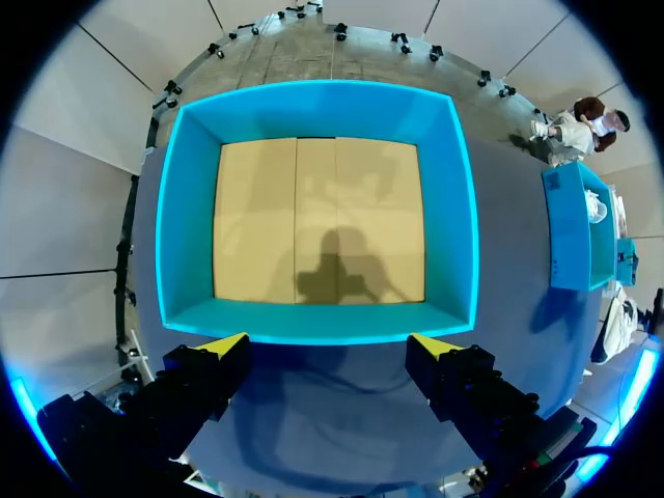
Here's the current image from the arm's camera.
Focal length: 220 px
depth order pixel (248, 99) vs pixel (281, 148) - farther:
pixel (281, 148)
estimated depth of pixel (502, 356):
346 mm
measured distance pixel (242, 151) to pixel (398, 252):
321 mm
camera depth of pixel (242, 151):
337 mm
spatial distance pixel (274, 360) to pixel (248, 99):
408 mm
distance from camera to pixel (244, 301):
334 mm
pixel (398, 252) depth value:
341 mm
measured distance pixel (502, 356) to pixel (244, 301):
559 mm
